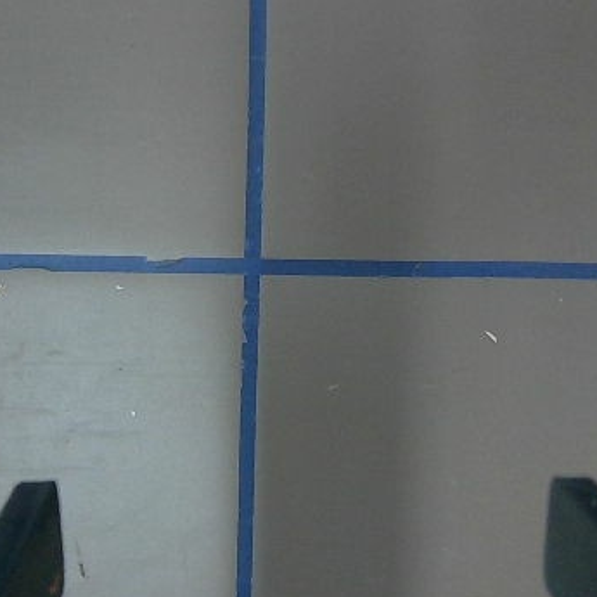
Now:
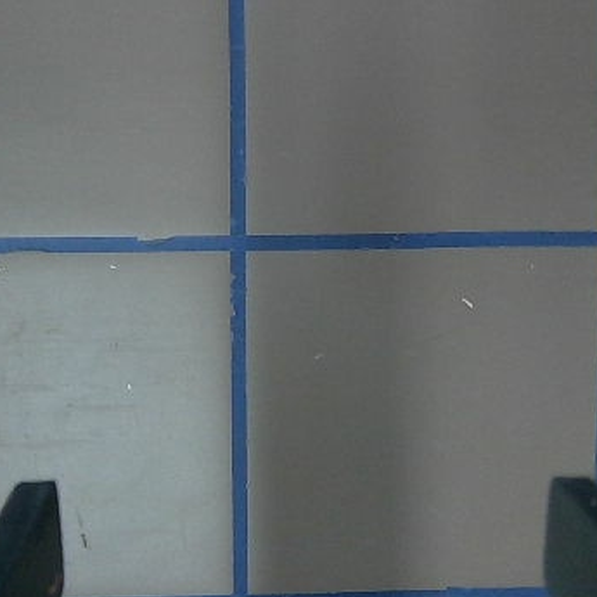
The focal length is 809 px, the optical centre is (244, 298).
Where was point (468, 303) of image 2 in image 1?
[490, 336]
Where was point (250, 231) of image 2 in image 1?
[265, 254]
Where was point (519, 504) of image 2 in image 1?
[536, 545]
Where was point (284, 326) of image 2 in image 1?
[298, 354]
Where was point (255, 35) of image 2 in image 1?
[277, 46]
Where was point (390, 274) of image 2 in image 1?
[411, 303]
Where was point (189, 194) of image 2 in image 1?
[202, 214]
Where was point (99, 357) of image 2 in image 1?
[102, 381]
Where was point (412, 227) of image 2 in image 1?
[436, 255]
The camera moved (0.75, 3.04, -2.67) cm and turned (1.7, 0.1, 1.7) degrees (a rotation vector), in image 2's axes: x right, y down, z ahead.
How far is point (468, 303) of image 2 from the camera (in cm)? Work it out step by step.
In image 1: (490, 336)
Lens distortion: small
Without the rotation = (490, 336) rotated by (-1.7, -0.1, -1.7) degrees = (490, 353)
Parallax in y = 353 - 303 = 50 px
Pixels from centre = 353 - 298 = 55 px
Depth = (focal length * move down - pixels from centre * move ahead) / parallax = (809 * 3.04 - 55 * (-2.67)) / 50 = (2459.36 - (-146.85)) / 50 = 2606.21 / 50 = 52.1 cm
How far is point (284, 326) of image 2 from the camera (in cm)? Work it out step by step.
In image 1: (298, 354)
Lens distortion: small
Without the rotation = (298, 354) rotated by (-1.7, -0.1, -1.7) degrees = (299, 377)
Parallax in y = 377 - 326 = 51 px
Pixels from centre = 377 - 298 = 79 px
Depth = (focal length * move down - pixels from centre * move ahead) / parallax = (809 * 3.04 - 79 * (-2.67)) / 51 = (2459.36 - (-210.93)) / 51 = 2670.29 / 51 = 52.4 cm
